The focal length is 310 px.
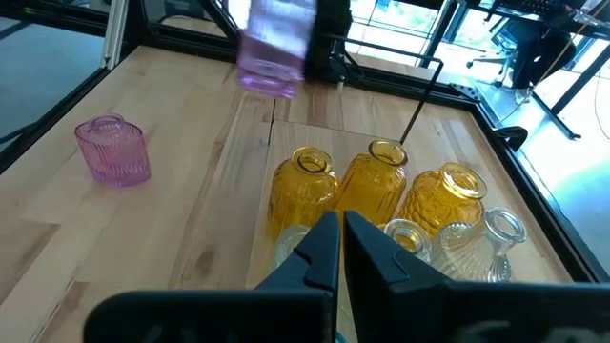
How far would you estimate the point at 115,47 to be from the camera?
1.805 ft

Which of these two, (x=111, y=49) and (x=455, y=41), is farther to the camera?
(x=455, y=41)

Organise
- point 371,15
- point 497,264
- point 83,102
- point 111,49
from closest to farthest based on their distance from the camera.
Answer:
point 497,264 < point 83,102 < point 111,49 < point 371,15

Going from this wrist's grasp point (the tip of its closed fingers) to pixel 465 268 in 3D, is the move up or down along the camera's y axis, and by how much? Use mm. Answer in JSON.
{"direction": "down", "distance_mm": 53}

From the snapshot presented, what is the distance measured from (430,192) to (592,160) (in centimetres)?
307.2

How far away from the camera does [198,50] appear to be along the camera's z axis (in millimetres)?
634

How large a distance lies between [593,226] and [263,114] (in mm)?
2305

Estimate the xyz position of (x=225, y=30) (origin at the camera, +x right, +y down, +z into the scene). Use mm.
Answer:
(-166, -275, 599)

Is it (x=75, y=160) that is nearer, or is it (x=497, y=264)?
(x=497, y=264)

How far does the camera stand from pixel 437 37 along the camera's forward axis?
2.401 metres

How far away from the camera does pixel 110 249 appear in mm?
317

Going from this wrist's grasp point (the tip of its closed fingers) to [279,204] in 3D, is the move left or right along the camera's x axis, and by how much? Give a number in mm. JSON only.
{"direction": "left", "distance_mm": 38}

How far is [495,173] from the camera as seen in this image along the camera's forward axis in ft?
1.813

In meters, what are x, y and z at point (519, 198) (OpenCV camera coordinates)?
(0.352, 0.044, 0.518)

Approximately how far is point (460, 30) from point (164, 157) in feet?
12.600

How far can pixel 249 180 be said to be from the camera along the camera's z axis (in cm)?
42.3

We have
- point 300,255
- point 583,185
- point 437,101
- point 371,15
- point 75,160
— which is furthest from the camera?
point 371,15

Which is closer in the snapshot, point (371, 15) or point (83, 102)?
point (83, 102)

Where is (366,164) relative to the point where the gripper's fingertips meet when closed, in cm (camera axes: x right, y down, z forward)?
(4.0, -2.6, 17.1)

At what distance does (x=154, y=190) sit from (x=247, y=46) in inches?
8.22

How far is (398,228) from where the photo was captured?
231mm

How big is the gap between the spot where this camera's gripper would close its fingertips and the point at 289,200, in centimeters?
16.1

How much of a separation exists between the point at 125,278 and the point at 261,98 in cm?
37.3

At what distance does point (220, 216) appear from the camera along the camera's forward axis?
373mm

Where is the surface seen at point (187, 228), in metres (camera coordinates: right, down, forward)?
(-0.141, 0.064, 0.353)

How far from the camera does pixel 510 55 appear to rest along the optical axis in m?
3.113

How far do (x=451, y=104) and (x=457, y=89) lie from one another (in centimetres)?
5.4
